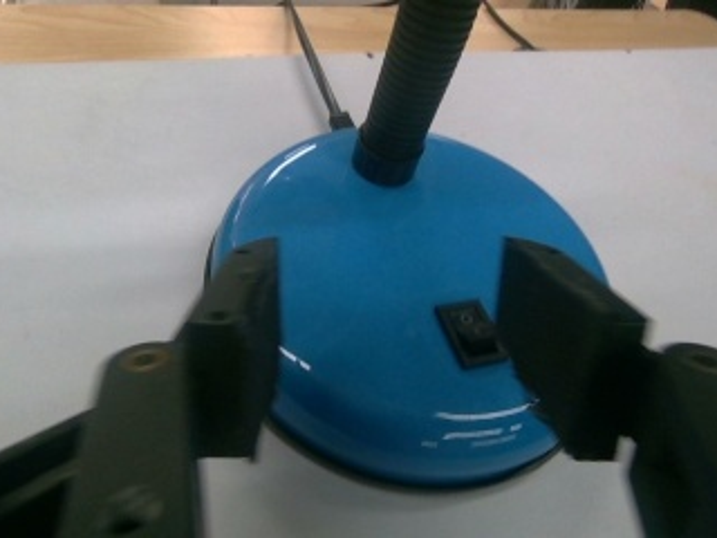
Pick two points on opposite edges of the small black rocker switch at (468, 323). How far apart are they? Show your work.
Actual size ≈ 2.0 cm
Endpoints: (458, 302), (486, 363)
Apparent size = √((486 - 458)² + (363 - 302)²) = 67 px
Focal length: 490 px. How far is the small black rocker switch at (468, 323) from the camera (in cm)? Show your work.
Depth = focal length × actual size / apparent size = 490 × 2.0 / 67 = 14.6 cm
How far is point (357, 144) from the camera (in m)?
0.175
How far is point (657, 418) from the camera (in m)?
0.066
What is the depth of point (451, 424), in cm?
12.8
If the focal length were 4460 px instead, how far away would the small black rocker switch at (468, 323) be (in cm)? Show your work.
Depth = focal length × actual size / apparent size = 4460 × 2.0 / 67 = 133.1 cm
